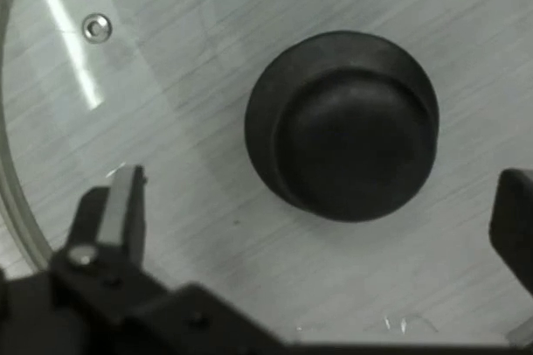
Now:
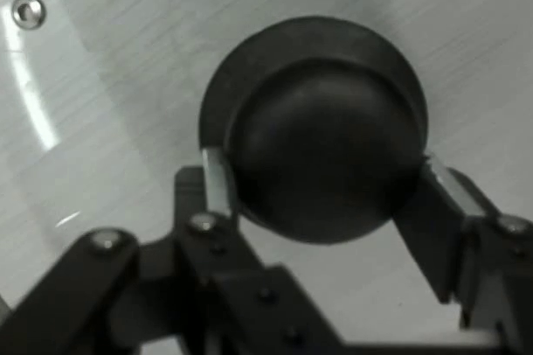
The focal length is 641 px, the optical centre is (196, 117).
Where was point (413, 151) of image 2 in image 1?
on the gripper
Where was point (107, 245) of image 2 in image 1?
on the gripper
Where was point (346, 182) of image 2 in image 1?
moved
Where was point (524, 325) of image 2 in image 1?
on the gripper
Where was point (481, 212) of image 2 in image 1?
on the gripper
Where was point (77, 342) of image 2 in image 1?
on the gripper
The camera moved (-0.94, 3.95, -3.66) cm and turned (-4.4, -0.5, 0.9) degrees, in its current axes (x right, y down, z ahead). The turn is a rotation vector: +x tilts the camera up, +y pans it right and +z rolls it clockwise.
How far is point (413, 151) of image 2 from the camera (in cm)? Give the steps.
Match in image 1: it moves with the camera, so can't triangulate
Depth by eye: about 15.4 cm
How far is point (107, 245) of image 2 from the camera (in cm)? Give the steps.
Match in image 1: it moves with the camera, so can't triangulate
Depth by eye: about 11.5 cm
